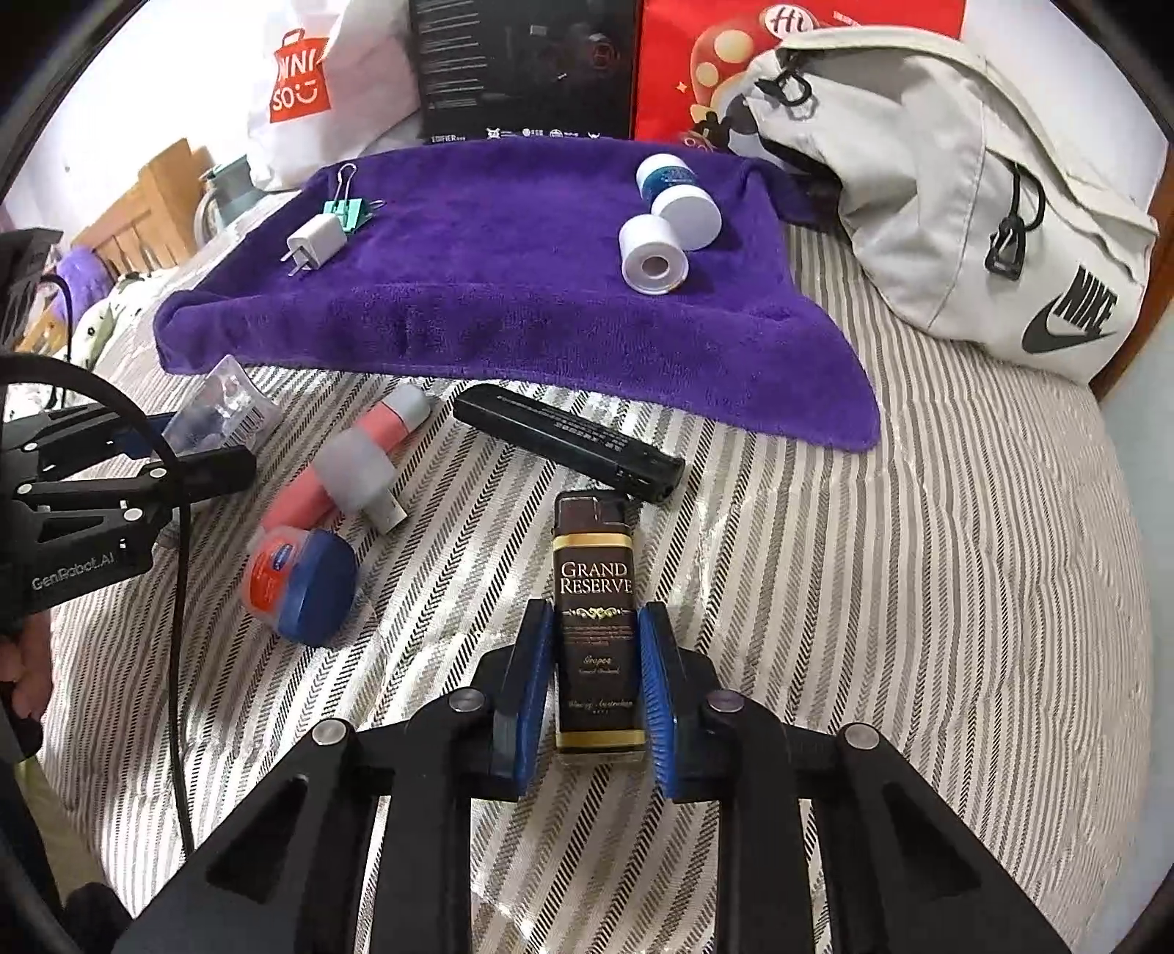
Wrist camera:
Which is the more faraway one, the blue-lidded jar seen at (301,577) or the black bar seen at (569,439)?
black bar
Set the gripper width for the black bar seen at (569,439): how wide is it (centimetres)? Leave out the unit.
1.8
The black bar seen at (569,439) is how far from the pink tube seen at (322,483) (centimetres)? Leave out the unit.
8.3
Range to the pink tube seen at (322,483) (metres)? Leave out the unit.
0.129
